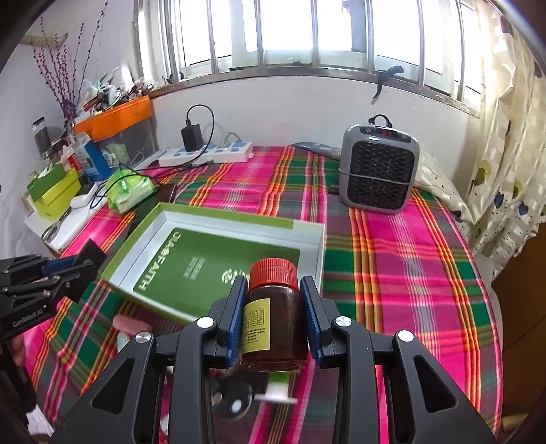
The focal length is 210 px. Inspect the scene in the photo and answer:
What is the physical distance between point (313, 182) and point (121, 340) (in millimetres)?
379

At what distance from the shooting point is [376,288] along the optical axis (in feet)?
0.676

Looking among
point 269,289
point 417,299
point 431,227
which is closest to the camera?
point 269,289

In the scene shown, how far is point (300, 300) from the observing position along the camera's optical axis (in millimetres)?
97

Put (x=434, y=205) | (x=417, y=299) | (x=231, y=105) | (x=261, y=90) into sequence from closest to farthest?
(x=417, y=299), (x=434, y=205), (x=261, y=90), (x=231, y=105)

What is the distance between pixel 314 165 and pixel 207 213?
269 mm

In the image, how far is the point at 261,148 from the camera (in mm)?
523

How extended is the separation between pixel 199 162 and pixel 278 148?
20.4cm

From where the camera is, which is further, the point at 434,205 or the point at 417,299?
the point at 434,205

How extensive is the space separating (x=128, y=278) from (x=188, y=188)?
21.9cm

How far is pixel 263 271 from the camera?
0.105 m

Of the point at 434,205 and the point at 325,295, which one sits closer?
the point at 325,295

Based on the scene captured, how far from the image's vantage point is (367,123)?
0.438m

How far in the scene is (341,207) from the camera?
1.023 feet

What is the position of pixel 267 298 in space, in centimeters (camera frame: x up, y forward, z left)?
(-3.1, 9.2, 0.2)

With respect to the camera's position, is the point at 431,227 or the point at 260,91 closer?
the point at 431,227

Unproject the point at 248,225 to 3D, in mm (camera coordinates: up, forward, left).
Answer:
(5, 266, 30)

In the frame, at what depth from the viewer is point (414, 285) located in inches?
7.91

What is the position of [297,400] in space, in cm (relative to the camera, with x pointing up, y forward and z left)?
(-14.3, 13.2, -2.2)

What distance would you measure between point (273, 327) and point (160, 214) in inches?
10.57

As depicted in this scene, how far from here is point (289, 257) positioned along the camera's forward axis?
246mm

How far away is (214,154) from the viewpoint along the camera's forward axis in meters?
0.459

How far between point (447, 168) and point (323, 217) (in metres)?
0.473
